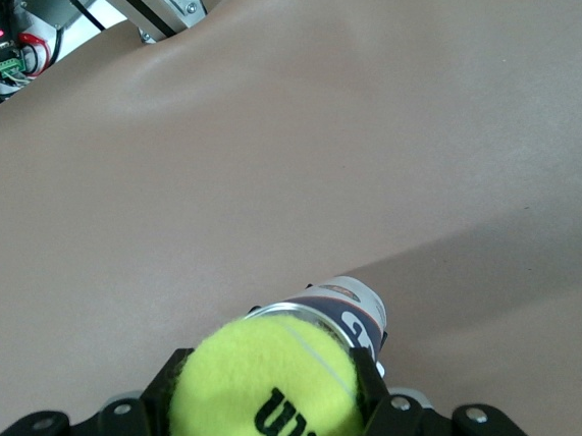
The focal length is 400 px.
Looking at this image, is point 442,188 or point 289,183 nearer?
point 442,188

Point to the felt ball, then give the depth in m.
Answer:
(266, 396), 0.110 m

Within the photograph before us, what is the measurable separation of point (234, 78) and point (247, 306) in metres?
0.235

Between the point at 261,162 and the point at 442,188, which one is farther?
the point at 261,162

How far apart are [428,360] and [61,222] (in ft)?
1.386

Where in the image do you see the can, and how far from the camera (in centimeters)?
(344, 315), 18.3 centimeters

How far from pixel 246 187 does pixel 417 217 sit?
171 millimetres

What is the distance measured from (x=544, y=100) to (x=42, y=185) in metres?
0.535

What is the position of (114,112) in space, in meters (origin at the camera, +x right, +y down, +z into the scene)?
(-0.197, -0.118, 0.443)

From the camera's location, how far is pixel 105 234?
17.44 inches

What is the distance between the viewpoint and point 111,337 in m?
0.436

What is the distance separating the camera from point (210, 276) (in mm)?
411

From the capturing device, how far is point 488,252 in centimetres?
34.9

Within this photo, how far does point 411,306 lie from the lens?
1.192 feet

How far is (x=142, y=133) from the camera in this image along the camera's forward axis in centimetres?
43.6

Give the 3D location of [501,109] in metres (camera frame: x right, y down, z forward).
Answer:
(0.191, -0.098, 0.352)

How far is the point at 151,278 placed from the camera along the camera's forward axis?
1.403 ft

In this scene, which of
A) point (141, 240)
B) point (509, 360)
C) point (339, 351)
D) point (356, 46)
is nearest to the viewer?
point (339, 351)

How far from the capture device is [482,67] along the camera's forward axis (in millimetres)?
357
